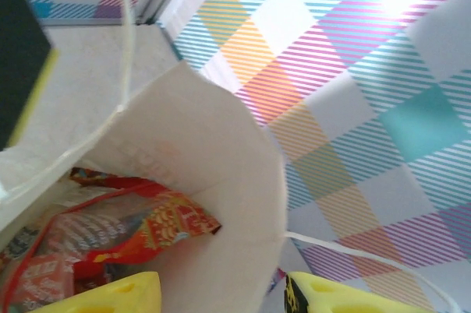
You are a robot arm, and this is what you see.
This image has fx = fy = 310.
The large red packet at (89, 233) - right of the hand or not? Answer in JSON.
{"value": false}
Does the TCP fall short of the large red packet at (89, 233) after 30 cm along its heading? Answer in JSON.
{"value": false}
